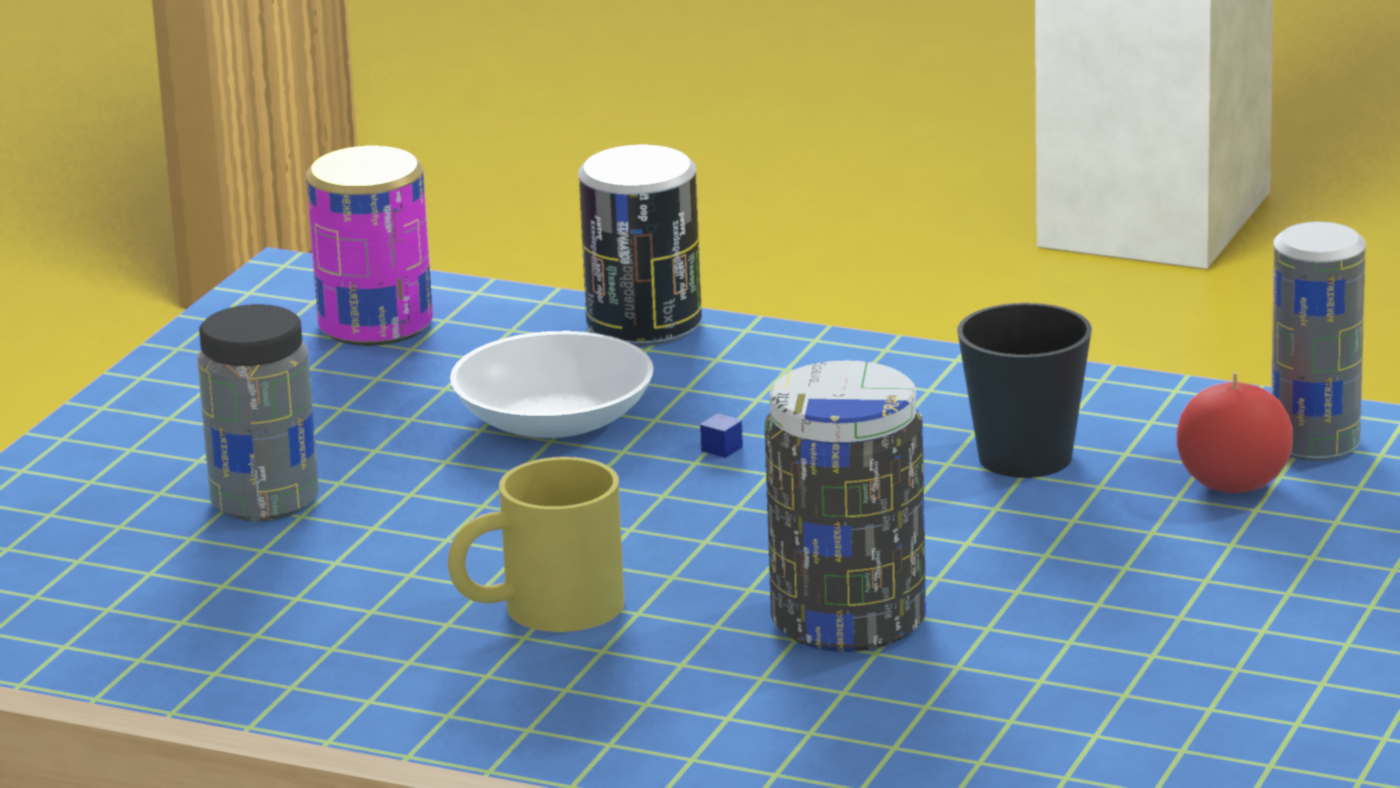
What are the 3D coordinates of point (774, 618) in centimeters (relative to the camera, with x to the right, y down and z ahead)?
(4.1, 12.4, 249.2)

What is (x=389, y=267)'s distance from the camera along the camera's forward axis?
2851 mm

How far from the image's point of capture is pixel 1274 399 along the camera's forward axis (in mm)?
2620

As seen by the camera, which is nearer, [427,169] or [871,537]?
[871,537]

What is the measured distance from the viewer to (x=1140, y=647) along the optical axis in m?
2.46

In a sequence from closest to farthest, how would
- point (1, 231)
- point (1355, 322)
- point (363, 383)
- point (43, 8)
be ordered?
point (1355, 322) < point (363, 383) < point (1, 231) < point (43, 8)

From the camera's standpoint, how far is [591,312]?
286.6cm

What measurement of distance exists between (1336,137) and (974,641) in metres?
3.23

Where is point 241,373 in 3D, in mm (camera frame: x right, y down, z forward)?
(-264, -12, 2604)

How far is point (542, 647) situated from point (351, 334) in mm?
439

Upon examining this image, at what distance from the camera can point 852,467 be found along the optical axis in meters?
2.42

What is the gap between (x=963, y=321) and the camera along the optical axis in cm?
266.8

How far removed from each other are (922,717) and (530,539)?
0.25 meters

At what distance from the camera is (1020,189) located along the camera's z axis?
18.035 ft

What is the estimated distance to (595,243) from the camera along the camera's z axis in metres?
2.84

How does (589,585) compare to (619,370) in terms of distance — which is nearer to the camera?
(589,585)

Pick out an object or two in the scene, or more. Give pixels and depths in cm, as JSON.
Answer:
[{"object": "can", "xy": [370, 245], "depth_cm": 284.2}, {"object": "jar", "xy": [845, 506], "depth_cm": 243.0}]

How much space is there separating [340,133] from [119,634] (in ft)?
9.63
